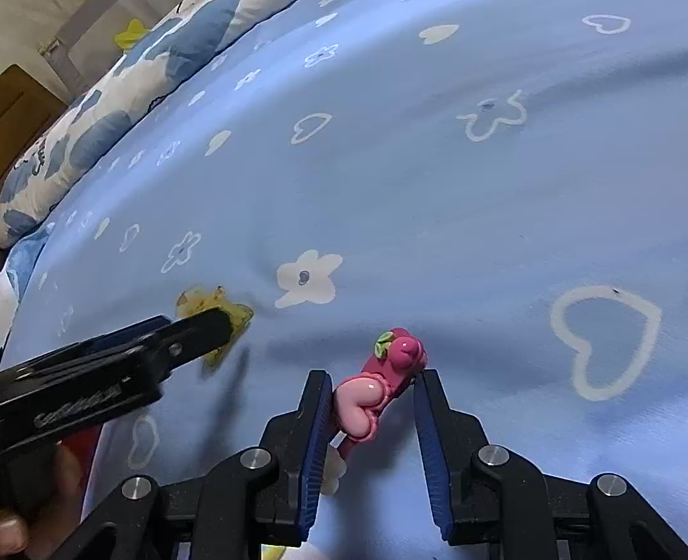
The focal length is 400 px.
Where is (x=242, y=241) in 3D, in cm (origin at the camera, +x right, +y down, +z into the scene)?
(-6.7, -2.5, 25.5)

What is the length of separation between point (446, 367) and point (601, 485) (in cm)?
7.7

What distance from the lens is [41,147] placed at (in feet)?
3.008

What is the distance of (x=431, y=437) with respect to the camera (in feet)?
0.296

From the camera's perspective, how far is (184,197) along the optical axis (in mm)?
357

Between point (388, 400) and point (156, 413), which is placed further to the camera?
point (156, 413)

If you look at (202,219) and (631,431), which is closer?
(631,431)

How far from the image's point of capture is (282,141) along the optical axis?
0.305m

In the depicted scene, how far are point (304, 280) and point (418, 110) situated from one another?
130 millimetres

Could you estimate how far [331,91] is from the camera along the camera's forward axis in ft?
1.027

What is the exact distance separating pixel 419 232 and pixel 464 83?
12.2 centimetres

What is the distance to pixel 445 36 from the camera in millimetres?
275

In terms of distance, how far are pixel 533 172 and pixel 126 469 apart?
28.0cm

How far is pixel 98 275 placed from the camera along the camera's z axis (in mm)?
395

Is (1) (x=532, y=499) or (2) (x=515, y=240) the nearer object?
(1) (x=532, y=499)

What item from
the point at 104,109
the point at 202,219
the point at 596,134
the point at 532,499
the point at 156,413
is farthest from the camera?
the point at 104,109

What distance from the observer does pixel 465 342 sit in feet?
0.449

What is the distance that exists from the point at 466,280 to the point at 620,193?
2.98 inches

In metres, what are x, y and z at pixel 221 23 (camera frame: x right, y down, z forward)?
(-0.262, -0.525, 0.673)

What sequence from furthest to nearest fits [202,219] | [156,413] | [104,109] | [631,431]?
1. [104,109]
2. [202,219]
3. [156,413]
4. [631,431]

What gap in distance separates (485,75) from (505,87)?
0.024m

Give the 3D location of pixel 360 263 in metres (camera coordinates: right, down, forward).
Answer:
(0.008, -0.008, 0.188)

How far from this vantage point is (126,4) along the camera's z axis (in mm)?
1082
